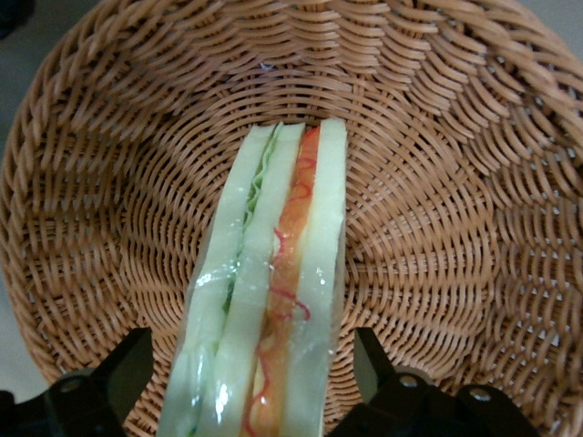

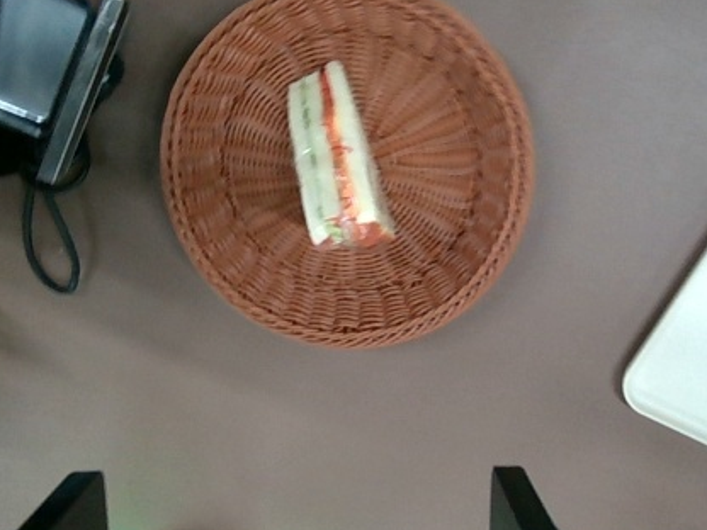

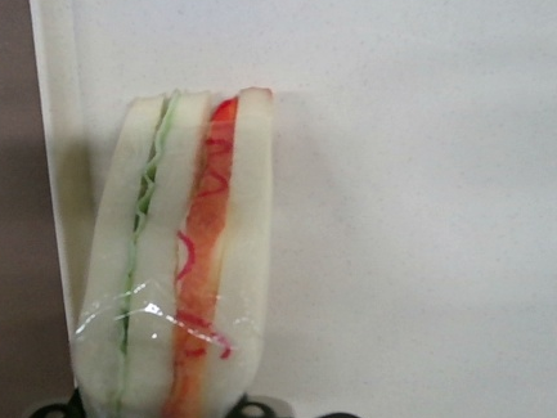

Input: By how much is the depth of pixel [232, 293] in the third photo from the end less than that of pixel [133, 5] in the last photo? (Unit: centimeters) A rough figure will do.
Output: 5 cm
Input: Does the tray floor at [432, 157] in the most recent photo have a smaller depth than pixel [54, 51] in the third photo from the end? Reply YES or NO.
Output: NO
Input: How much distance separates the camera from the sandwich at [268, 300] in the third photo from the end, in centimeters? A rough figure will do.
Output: 12 cm
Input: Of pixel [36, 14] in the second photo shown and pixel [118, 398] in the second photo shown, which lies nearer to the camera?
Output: pixel [36, 14] in the second photo shown
